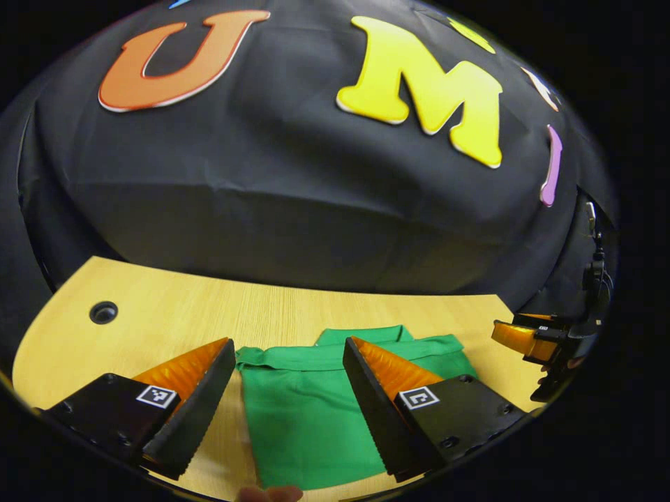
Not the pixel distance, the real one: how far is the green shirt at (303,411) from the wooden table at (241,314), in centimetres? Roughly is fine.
18 centimeters
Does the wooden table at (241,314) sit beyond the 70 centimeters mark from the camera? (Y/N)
N
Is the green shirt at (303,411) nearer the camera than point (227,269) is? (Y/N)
Y
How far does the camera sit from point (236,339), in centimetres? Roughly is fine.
25 centimeters
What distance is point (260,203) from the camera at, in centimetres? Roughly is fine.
29 centimeters
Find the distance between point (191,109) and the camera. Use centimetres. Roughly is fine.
19 centimeters
